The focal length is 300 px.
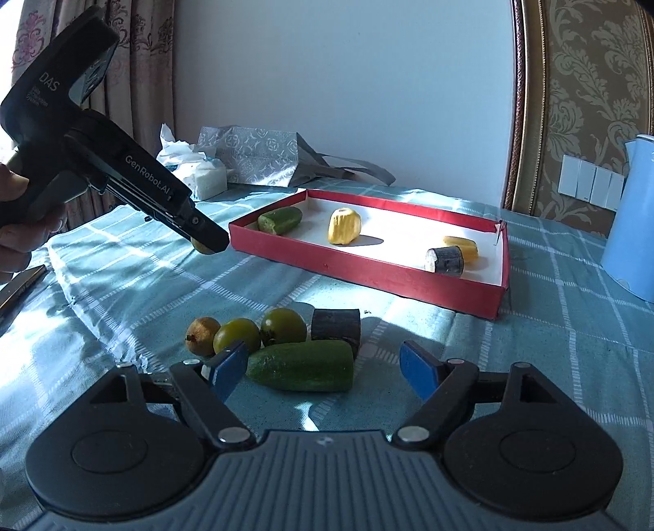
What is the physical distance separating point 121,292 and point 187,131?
3.583 ft

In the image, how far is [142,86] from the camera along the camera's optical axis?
854 mm

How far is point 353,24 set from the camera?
637mm

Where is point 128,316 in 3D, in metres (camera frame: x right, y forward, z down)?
(-0.190, 0.251, 0.043)

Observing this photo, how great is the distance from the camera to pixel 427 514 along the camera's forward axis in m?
0.034

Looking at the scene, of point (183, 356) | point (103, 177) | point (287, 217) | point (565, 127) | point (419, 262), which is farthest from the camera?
point (565, 127)

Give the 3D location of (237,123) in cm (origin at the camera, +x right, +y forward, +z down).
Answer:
(-31.2, 97.4, -53.2)

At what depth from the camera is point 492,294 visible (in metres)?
0.233

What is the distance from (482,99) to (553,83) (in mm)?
196

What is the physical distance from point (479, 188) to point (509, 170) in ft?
0.433

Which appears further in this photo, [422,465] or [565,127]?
[565,127]

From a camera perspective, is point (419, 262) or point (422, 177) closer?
point (419, 262)

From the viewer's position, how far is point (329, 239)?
0.371 metres

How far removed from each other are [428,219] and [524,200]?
0.340 metres

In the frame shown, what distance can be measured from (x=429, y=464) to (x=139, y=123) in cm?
128.7

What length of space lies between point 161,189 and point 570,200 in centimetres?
74.7

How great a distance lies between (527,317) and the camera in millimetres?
247

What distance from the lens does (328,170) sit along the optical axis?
0.707 m

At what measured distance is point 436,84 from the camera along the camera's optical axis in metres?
0.621

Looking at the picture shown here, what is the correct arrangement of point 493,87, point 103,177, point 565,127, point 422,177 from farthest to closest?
1. point 422,177
2. point 493,87
3. point 565,127
4. point 103,177

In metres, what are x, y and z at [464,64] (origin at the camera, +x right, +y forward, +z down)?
(0.341, 0.559, -0.506)

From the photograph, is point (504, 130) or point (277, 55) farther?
point (277, 55)

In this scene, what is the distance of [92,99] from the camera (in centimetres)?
70.8
